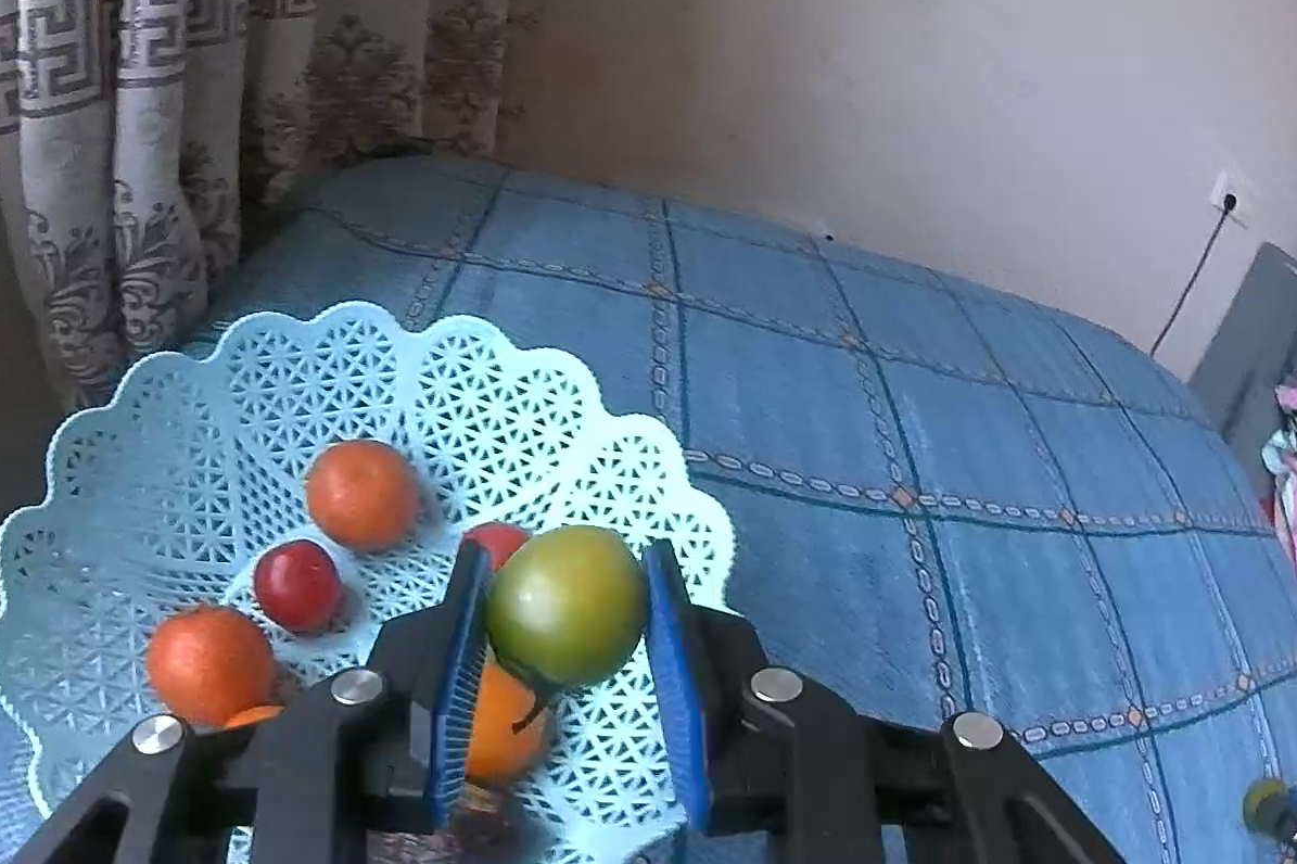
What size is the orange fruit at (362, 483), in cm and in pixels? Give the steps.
Real size ≈ 3.7 cm
Opposite edges: (362, 440), (362, 550)
Apparent size = 550 - 440 = 110 px
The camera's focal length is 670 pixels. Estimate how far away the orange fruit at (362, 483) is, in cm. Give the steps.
Distance from the camera = focal length × real size / apparent size = 670 × 3.7 / 110 = 22.5 cm
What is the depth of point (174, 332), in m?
0.264
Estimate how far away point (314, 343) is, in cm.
23.9
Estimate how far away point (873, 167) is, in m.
1.050
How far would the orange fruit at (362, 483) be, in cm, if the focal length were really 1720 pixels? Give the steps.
Distance from the camera = focal length × real size / apparent size = 1720 × 3.7 / 110 = 57.9 cm
